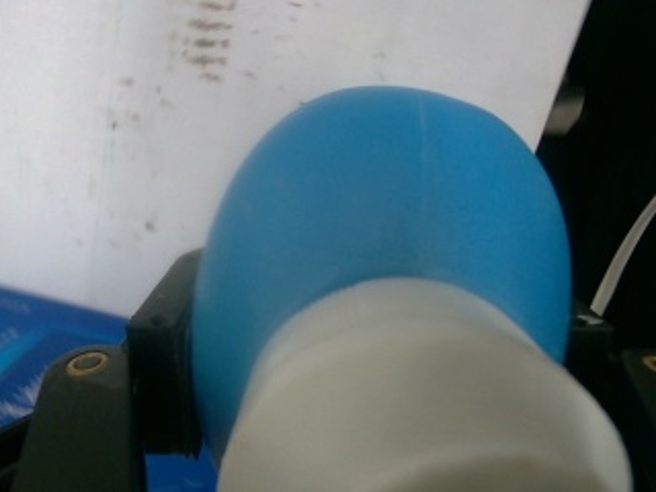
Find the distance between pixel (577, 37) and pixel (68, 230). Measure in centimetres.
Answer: 39.9
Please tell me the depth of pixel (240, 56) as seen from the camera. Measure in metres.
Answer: 0.298
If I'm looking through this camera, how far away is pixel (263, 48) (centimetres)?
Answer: 29.7
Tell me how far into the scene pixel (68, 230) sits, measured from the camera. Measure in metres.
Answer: 0.327
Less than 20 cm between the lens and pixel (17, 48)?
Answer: no
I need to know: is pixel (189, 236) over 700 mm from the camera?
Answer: no
